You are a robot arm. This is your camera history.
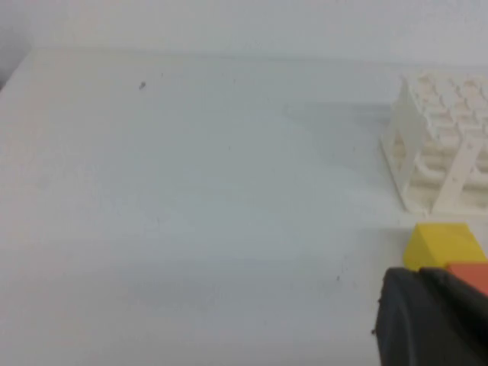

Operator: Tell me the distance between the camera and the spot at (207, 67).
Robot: 21.3 inches.
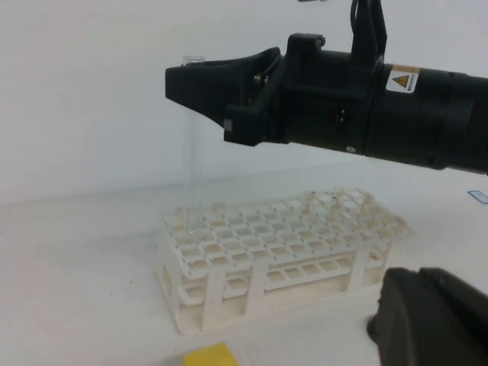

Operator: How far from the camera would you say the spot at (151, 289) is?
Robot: 17.9 inches.
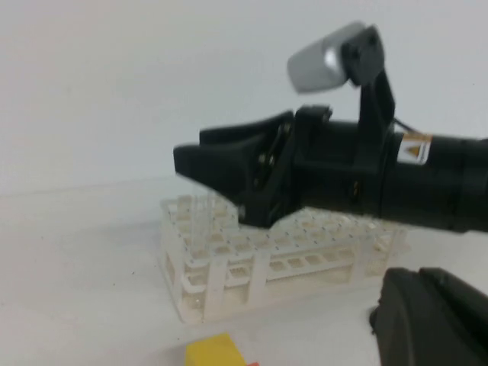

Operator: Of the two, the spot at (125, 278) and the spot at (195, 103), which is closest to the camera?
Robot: The spot at (125, 278).
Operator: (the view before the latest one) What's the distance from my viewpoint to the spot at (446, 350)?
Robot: 3.1 inches.
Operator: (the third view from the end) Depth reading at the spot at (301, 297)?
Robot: 11.2 inches.
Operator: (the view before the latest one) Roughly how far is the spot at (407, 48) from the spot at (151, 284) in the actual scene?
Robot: 19.3 inches.
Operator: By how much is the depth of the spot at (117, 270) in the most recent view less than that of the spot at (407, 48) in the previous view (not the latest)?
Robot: 8.0 inches.
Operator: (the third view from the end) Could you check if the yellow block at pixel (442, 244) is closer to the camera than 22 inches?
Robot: Yes.
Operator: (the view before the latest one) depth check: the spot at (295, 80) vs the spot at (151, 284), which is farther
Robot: The spot at (151, 284).
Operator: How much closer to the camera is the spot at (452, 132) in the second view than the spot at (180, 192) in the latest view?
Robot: 14.7 inches.
